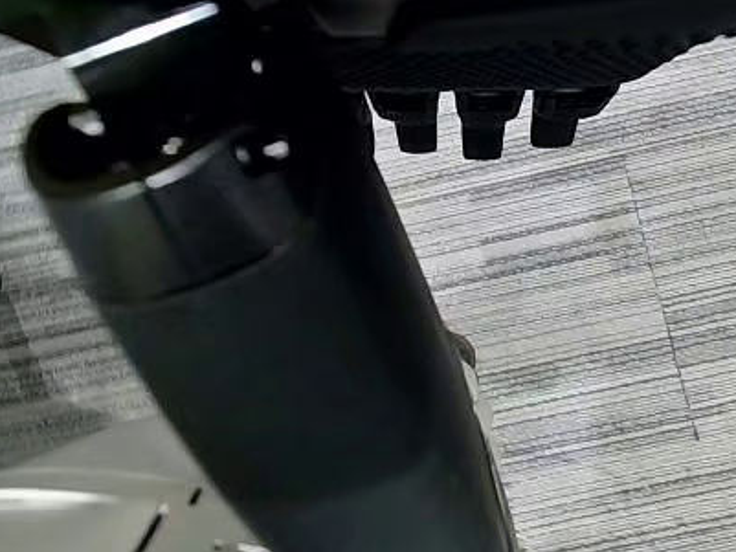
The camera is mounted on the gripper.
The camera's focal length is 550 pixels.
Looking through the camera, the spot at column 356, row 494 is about 0.078 m away.
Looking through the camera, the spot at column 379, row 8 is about 0.061 m away.
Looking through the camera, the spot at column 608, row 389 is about 0.590 m away.
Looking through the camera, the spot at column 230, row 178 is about 0.055 m away.
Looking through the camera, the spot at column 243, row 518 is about 0.079 m away.
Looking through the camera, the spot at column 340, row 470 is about 0.075 m away.
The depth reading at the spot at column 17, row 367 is 0.715 m.
